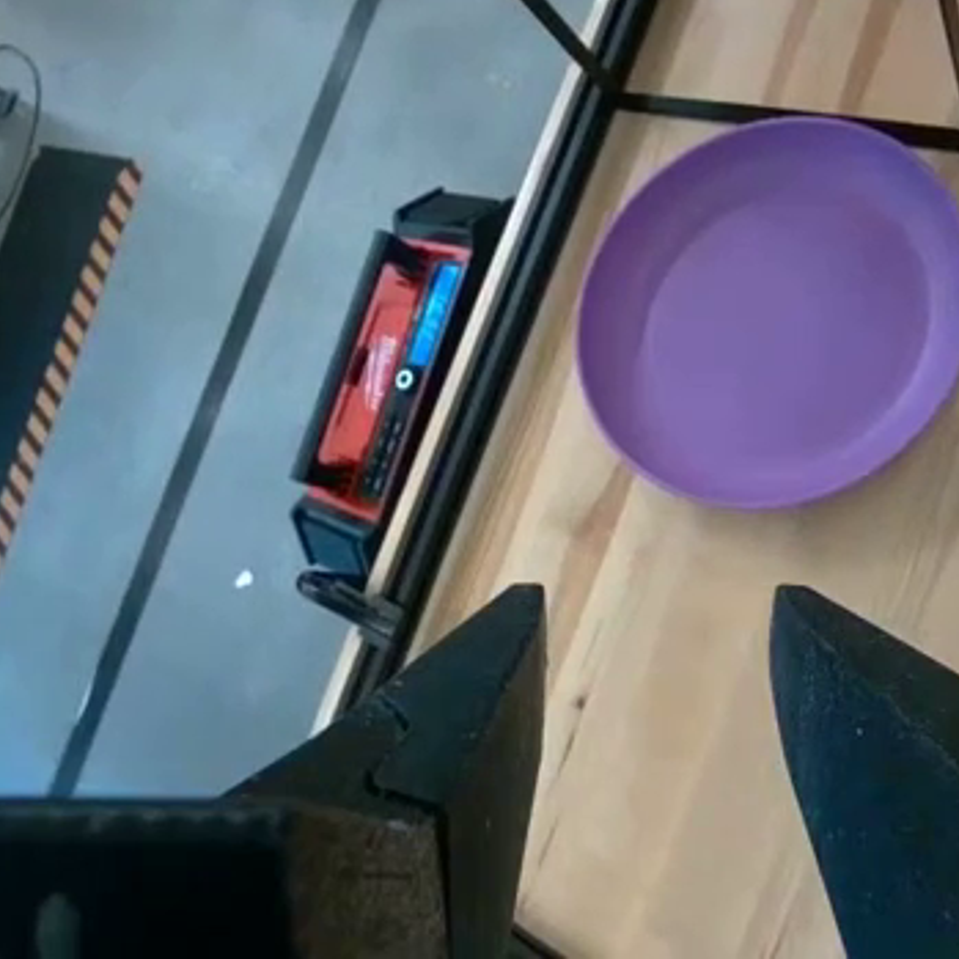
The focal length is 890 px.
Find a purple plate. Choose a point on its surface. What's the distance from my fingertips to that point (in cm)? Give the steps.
Where the fingertips would meet: at (671, 627), depth ~ 11.0 cm
Purple plate: at (781, 289), depth ~ 44.8 cm
Forward = object depth - fingertip depth = 44.8 - 11.0 = 33.8 cm
Right of the fingertips ~ 8.7 cm
Down from the fingertips ~ -11.1 cm
Distance = sqrt(forward**2 + right**2 + down**2) = sqrt(33.8**2 + 8.7**2 + (-11.1)**2) = 36.6 cm
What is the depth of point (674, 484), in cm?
43.1
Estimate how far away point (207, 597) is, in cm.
181.2
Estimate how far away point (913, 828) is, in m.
0.07
